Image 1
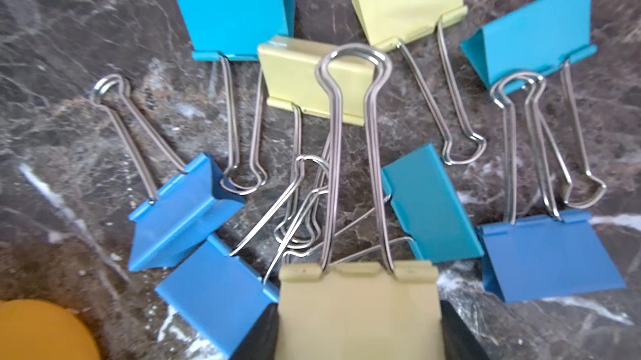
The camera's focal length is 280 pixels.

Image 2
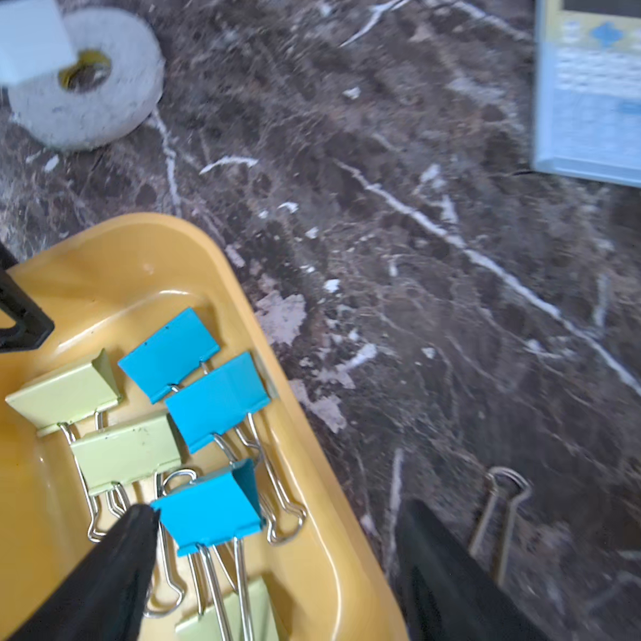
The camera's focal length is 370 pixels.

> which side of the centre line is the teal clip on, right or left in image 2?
Left
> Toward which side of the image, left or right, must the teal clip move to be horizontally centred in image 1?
Left
